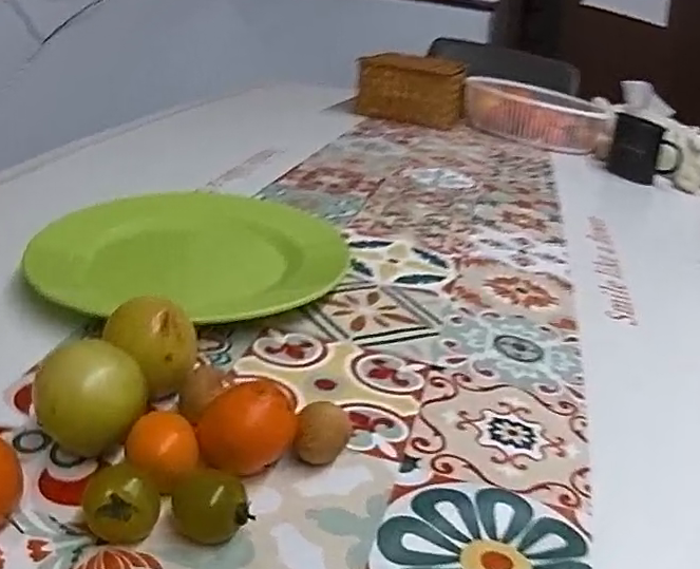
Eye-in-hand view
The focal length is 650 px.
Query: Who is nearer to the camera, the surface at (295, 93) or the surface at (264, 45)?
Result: The surface at (295, 93) is closest.
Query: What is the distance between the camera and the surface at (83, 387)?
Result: The surface at (83, 387) sits about 0.246 m away.
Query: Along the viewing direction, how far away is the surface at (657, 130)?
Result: Somewhere near 0.916 m.
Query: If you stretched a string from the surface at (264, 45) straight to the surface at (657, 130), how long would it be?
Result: Around 1.538 m, point to point.
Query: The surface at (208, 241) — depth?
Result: 0.483 m or so.
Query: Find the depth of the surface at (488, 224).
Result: Roughly 0.619 m.
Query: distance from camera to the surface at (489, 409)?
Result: Looks like 0.339 m.
